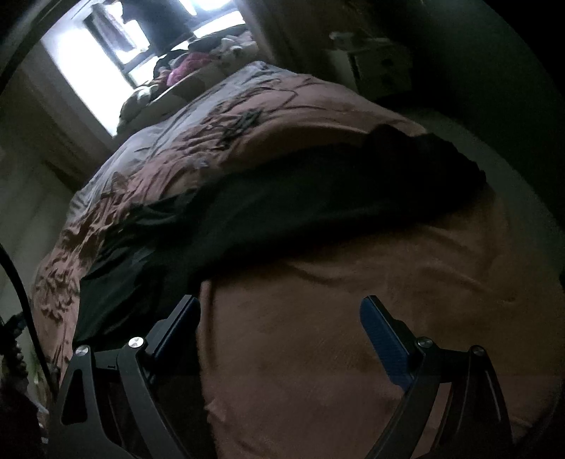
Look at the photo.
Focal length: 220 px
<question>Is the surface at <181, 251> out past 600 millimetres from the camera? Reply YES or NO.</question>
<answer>NO</answer>
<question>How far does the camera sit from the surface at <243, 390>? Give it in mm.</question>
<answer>The depth is 193 millimetres.</answer>
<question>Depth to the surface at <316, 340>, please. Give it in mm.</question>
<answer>I'd estimate 201 millimetres.</answer>
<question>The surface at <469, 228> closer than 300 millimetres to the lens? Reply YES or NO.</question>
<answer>YES</answer>
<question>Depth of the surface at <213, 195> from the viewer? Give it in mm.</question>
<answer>That's 365 millimetres.</answer>
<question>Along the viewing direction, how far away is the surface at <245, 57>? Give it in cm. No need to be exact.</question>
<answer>Depth: 106 centimetres.</answer>
